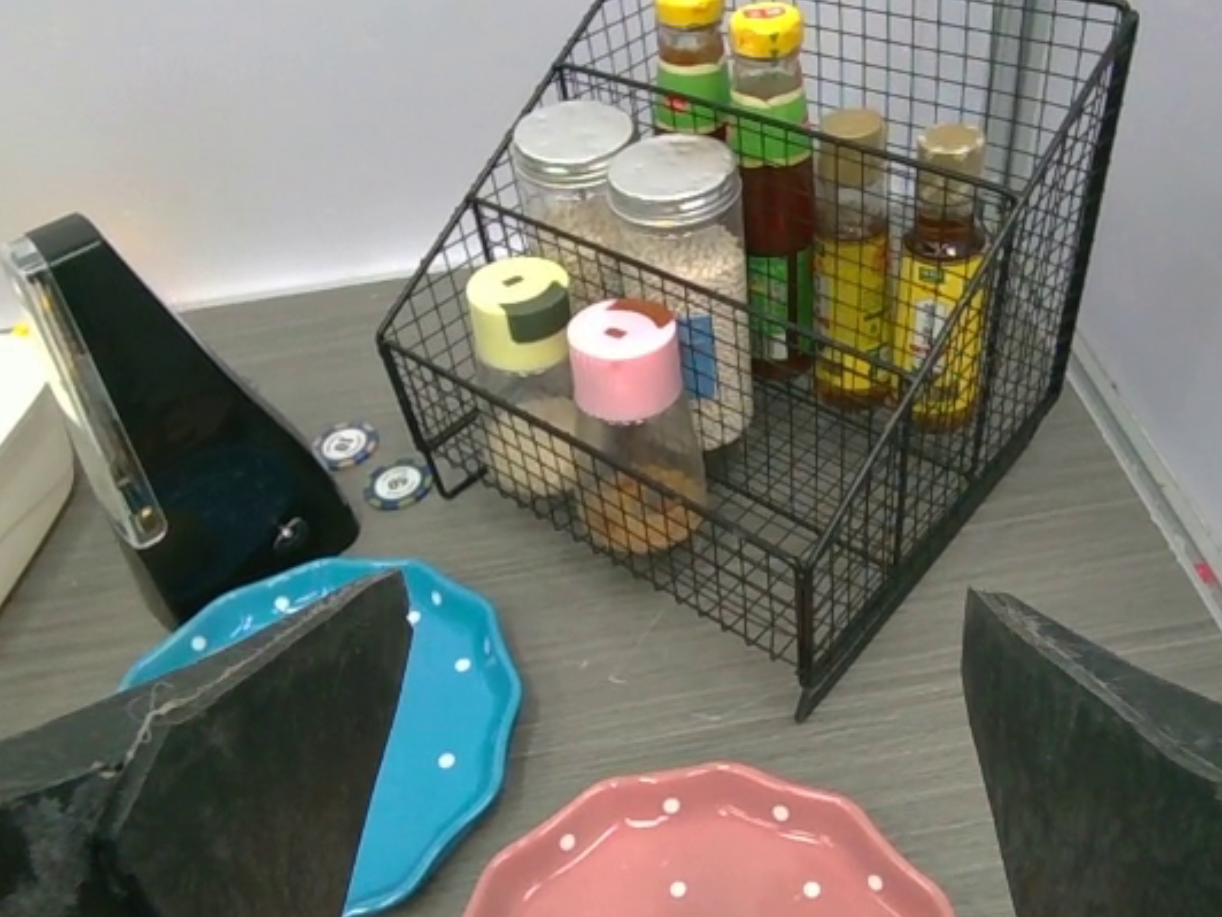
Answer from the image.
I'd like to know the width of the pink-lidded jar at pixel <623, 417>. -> 5.1 cm.
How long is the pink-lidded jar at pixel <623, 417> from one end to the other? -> 11.7 cm.
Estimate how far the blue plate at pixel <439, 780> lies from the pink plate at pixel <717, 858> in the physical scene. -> 12.7 cm.
